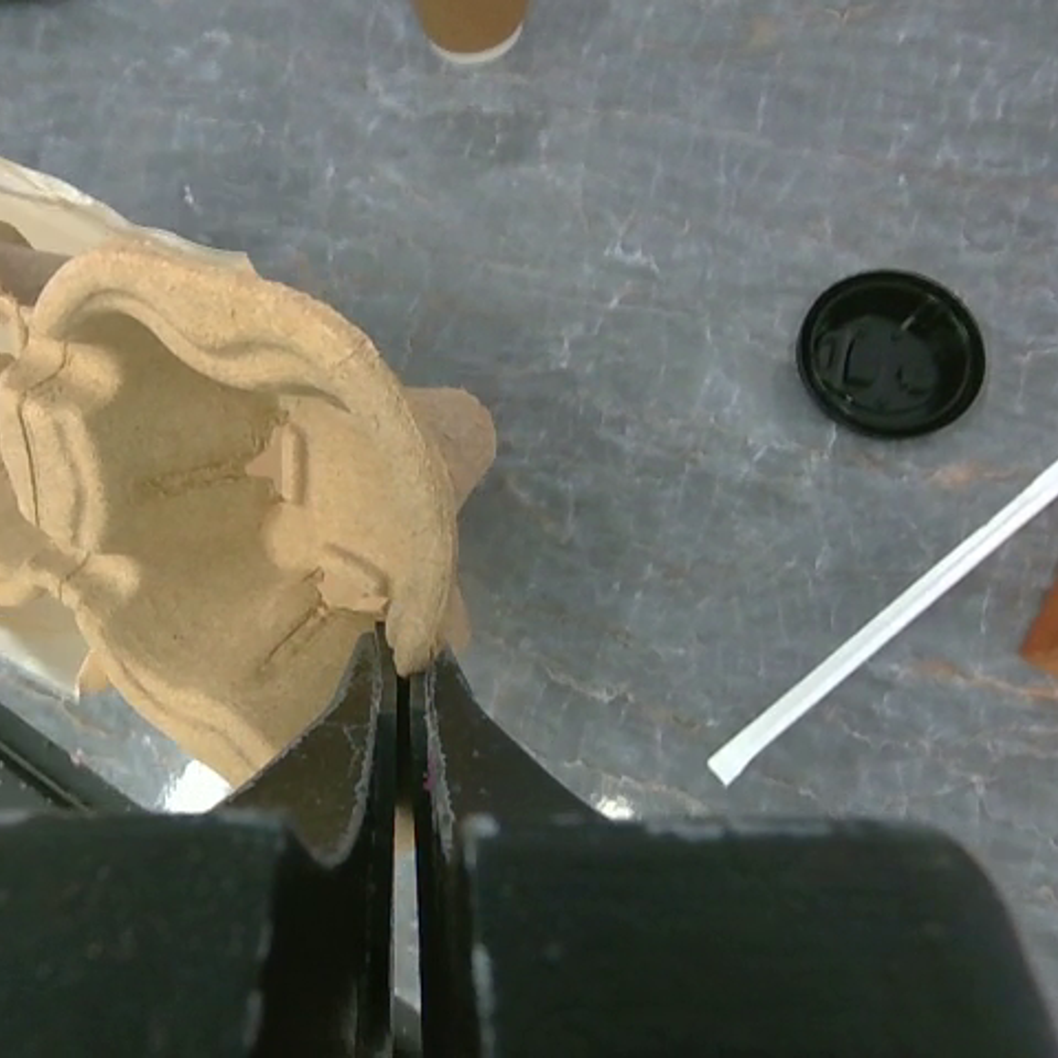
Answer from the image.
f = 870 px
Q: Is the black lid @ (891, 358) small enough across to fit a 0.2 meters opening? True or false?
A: true
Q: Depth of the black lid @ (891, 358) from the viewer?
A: 44.7 centimeters
